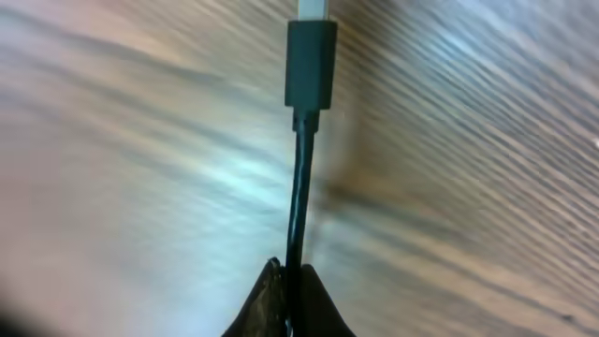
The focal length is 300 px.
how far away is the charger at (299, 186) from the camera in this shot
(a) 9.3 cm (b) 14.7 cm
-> a
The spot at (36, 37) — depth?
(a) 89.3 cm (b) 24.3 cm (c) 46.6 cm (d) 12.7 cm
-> d
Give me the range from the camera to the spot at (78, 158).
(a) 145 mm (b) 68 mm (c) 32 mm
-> a
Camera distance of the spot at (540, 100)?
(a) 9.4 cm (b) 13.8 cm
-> a
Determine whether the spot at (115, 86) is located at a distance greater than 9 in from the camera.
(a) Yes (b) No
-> b
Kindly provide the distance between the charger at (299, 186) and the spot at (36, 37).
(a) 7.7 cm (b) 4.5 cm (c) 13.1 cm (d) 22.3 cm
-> c
